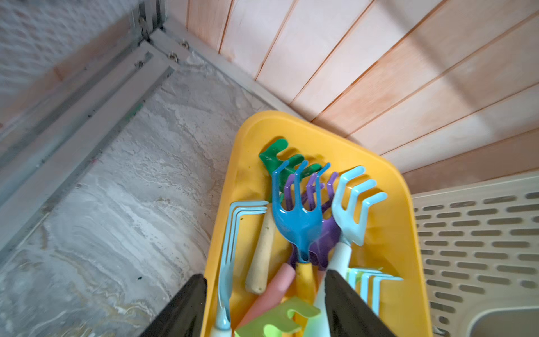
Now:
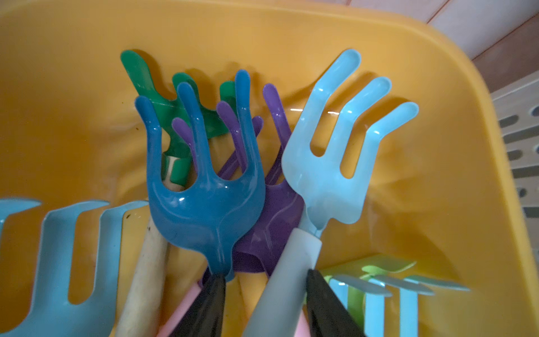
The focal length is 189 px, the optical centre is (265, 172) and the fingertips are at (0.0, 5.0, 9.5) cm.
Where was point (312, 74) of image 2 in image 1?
[341, 168]
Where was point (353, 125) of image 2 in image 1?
[357, 197]
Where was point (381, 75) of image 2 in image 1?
[372, 178]
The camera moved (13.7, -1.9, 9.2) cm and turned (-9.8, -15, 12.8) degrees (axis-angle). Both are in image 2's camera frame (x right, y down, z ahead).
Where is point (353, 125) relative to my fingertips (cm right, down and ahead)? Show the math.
Same point in image 1: (357, 197)
Lens distortion: small
With the camera's turn undone = (357, 197) rotated by (9.8, 15, -12.8) degrees = (429, 135)
Shift in x = 429 - 353 = 76 px
Pixels from centre = 429 - 265 = 164 px
Depth = (focal length * move right - pixels from centre * move ahead) / shift = (189 * 13.7 - 164 * 9.2) / 76 = (2589.3 - 1508.8) / 76 = 1080.5 / 76 = 14.2 cm
Right of the camera: about 6.7 cm
Down from the camera: about -3.3 cm
From the fingertips = (right, down, depth) - fingertips = (6.7, -3.3, 14.2) - (0.0, 5.0, 9.5) = (6.7, -8.3, 4.7) cm
Between the fingers? no
